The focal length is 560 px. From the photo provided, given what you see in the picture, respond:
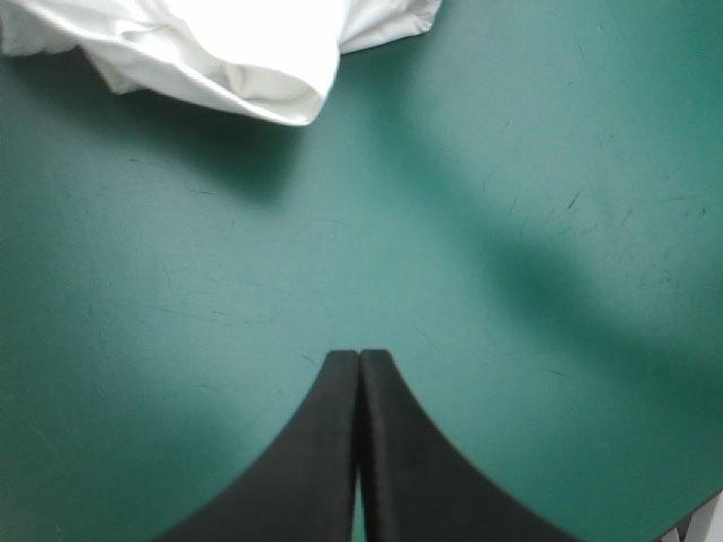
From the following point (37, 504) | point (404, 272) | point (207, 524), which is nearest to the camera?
point (207, 524)

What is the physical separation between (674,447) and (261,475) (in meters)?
0.411

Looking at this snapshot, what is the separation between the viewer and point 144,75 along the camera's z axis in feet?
1.076

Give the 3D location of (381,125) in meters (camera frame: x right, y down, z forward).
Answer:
(0.018, -0.085, 0.402)

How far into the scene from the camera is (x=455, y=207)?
1.311ft

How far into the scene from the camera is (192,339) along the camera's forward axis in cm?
32.1

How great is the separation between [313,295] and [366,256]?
45 mm

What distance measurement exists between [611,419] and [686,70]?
0.331 metres

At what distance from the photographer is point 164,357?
31.4 cm

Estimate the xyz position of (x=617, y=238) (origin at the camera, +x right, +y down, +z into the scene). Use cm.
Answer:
(20.0, -0.3, 43.3)

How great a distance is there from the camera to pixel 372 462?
84mm

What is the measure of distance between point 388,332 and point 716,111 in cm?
38.3

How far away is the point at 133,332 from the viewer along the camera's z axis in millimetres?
314

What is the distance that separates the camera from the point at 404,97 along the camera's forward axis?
1.362 feet

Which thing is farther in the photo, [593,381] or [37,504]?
[593,381]

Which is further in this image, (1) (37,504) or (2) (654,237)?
(2) (654,237)

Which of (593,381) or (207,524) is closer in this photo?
(207,524)

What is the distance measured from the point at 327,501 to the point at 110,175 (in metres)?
0.315

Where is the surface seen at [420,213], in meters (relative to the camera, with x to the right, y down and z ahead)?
(0.045, -0.021, 0.389)

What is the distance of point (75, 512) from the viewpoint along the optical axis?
28.1 centimetres

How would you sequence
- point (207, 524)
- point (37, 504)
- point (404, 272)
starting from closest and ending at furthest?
point (207, 524)
point (37, 504)
point (404, 272)

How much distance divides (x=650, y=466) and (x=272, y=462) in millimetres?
390

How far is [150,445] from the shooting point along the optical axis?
0.983ft
